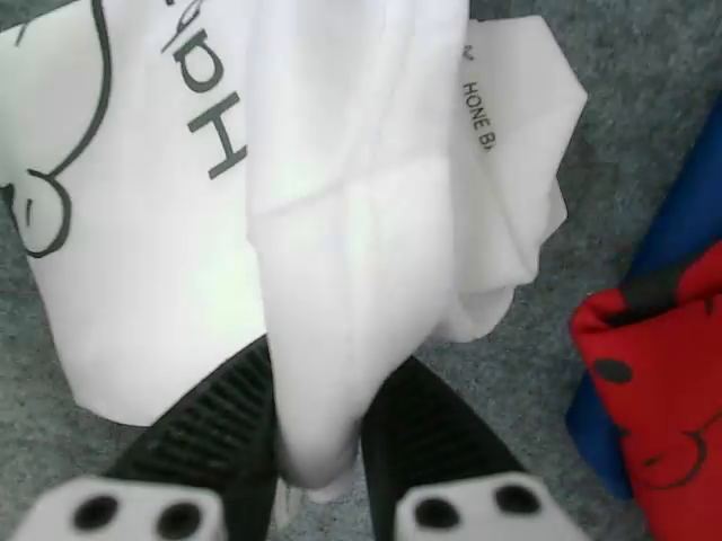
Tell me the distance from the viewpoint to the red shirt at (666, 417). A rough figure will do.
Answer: 15 centimeters
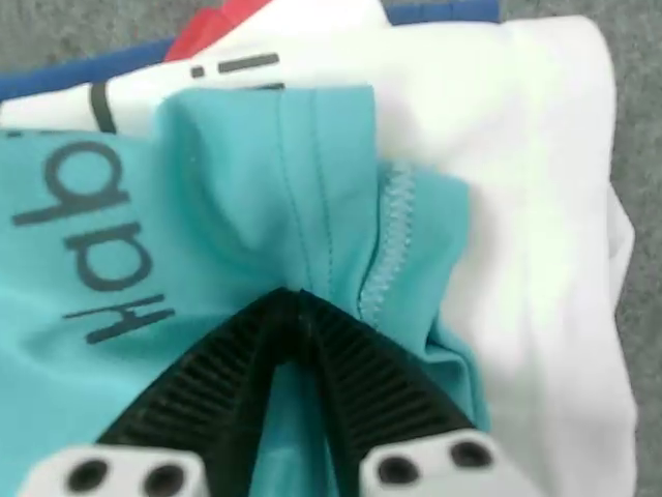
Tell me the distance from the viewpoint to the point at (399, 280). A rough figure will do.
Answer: 12 centimeters
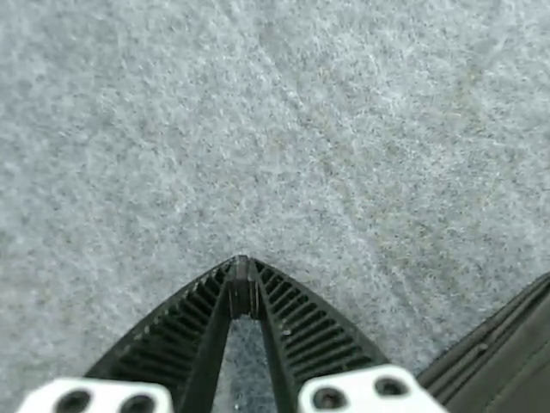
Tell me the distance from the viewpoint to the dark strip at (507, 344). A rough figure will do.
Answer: 14 centimeters
